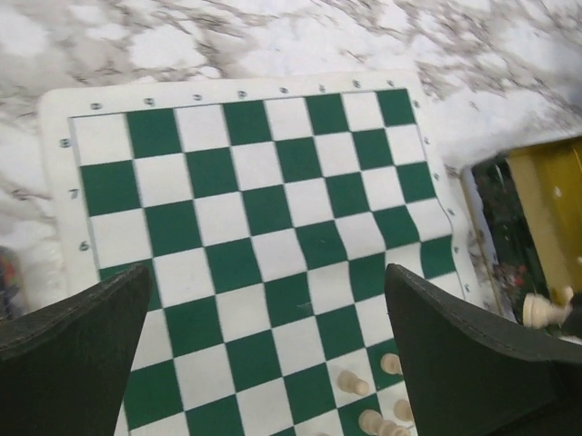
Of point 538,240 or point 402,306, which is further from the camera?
point 538,240

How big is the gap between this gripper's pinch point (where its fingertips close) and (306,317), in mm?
173

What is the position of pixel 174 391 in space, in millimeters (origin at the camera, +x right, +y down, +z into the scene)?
(-81, 121, 269)

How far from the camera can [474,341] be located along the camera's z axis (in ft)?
0.265

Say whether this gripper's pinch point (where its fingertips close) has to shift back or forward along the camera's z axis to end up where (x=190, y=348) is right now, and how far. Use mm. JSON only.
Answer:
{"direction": "forward", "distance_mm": 129}

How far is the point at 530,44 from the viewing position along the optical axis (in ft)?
1.515

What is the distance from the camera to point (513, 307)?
36.2 cm

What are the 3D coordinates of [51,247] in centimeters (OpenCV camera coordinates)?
(-16.1, 2.0, 26.0)

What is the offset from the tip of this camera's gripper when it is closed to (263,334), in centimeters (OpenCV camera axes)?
(-1.2, 6.8, 14.8)

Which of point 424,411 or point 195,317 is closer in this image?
point 424,411

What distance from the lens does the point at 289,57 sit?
1.143 feet

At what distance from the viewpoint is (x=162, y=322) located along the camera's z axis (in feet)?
0.898

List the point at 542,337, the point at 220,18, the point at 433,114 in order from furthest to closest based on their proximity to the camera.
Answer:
1. the point at 433,114
2. the point at 220,18
3. the point at 542,337

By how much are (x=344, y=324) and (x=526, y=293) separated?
167 millimetres

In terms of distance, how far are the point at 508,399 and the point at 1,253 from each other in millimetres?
262

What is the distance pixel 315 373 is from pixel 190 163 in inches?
7.47

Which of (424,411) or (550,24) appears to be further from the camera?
(550,24)

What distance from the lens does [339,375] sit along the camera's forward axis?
1.020 feet

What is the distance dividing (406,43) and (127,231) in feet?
1.050

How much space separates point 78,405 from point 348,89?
1.088 feet

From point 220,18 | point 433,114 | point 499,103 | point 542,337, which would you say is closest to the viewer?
point 542,337

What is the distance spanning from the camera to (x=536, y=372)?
0.061m

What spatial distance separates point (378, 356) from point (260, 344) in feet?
0.335

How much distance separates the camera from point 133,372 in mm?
263

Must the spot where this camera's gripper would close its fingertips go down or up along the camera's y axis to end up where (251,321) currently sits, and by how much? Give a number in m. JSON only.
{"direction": "down", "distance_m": 0.057}

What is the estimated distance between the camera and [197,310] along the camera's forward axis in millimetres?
283

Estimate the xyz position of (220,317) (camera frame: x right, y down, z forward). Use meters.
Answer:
(-0.052, 0.073, 0.288)
